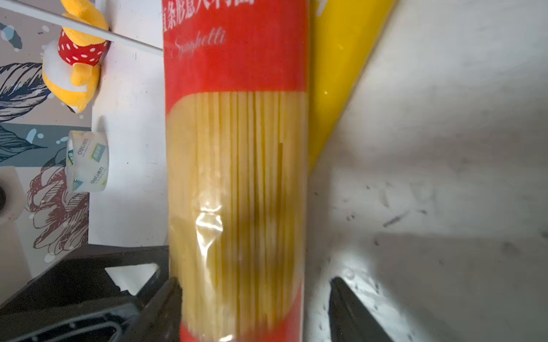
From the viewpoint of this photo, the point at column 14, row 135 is 46 centimeters away.
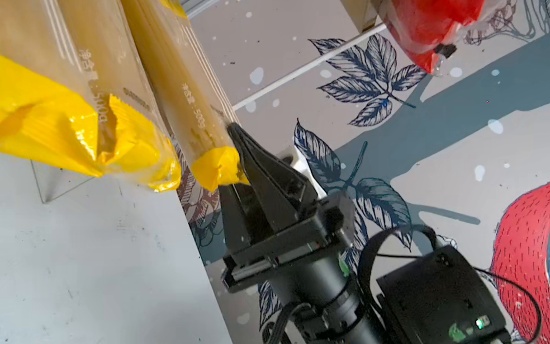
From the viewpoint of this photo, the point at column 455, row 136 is 72 centimeters away.
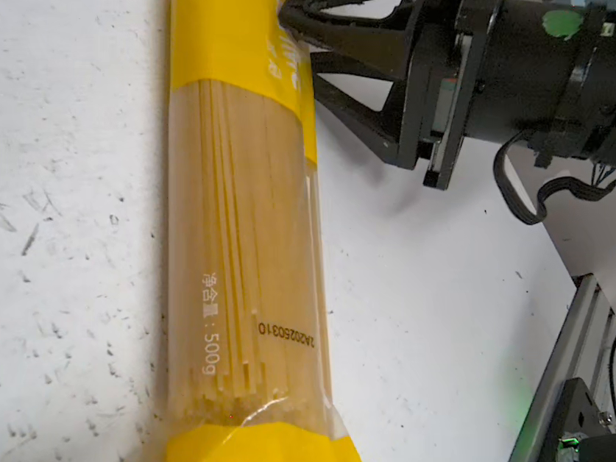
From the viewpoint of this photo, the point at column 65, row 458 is 13 centimeters away.
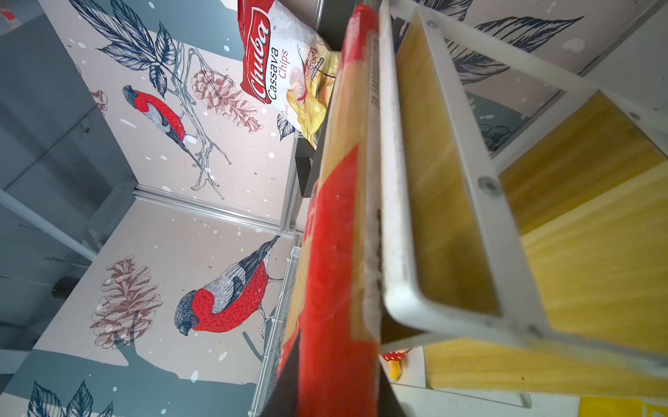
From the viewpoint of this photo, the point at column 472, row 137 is 9 centimeters away.
